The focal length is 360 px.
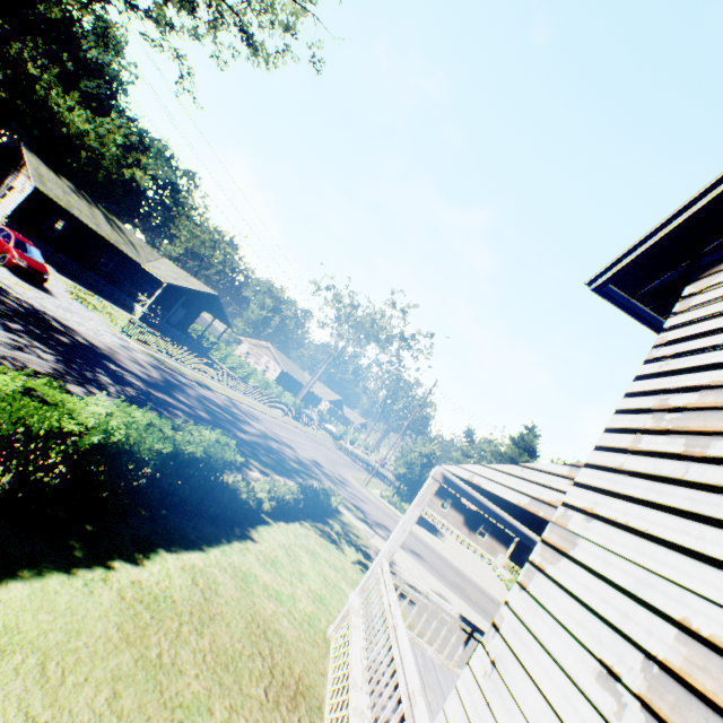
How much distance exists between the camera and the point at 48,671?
12.8 ft

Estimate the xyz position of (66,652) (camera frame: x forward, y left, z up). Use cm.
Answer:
(418, 342, -337)

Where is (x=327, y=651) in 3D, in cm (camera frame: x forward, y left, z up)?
(741, 71, -594)

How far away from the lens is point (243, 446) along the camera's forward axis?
17766 mm

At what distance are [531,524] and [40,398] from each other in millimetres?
8107

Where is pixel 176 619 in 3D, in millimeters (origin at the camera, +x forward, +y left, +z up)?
(5641, 2882, -4028)

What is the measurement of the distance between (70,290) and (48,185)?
437 inches

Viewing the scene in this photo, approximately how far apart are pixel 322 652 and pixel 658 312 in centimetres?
857

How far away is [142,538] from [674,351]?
28.6 feet

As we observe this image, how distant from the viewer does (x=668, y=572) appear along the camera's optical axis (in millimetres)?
2445

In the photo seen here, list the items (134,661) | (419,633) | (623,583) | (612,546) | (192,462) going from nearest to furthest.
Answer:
(623,583)
(612,546)
(134,661)
(192,462)
(419,633)

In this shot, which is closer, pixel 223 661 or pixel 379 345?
pixel 223 661

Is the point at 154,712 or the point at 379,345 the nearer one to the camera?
the point at 154,712

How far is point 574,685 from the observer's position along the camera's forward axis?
253 cm

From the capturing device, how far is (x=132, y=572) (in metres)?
5.92

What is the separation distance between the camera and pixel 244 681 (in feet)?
17.8

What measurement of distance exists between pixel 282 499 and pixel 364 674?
7.55m

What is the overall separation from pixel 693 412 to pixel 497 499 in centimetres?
366

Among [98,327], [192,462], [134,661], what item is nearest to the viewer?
[134,661]

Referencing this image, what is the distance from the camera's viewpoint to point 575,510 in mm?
3607

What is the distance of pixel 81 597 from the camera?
194 inches

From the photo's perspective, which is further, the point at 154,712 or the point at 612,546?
the point at 154,712

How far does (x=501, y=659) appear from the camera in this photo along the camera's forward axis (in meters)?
3.25
